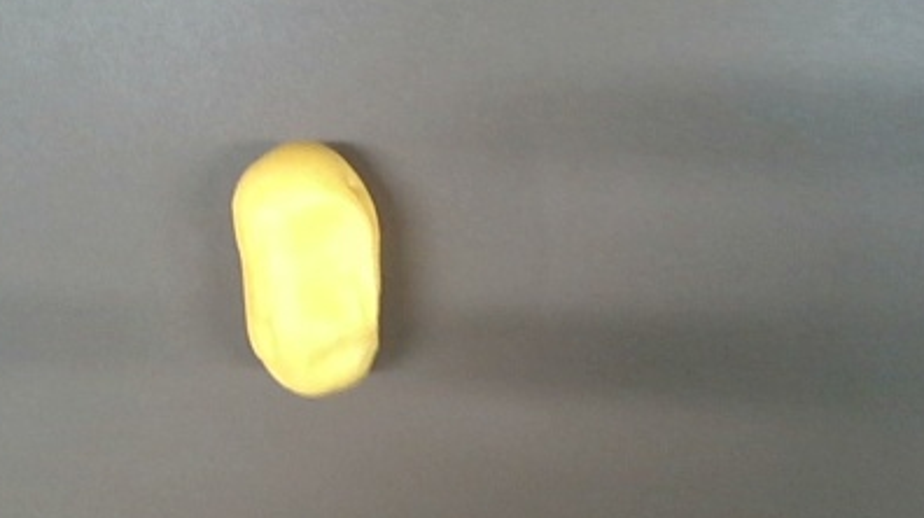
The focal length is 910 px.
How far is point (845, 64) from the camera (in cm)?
33.1
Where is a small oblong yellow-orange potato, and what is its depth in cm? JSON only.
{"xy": [299, 206], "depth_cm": 30.9}
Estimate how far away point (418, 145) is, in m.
0.352
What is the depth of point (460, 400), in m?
0.375
